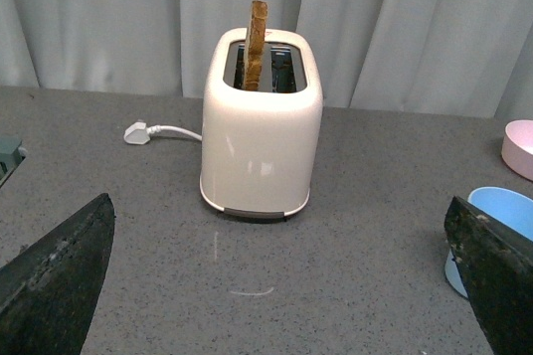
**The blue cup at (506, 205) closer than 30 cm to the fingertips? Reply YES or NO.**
NO

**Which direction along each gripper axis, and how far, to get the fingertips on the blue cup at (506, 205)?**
right: 27.2 cm; down: 20.4 cm; forward: 24.4 cm

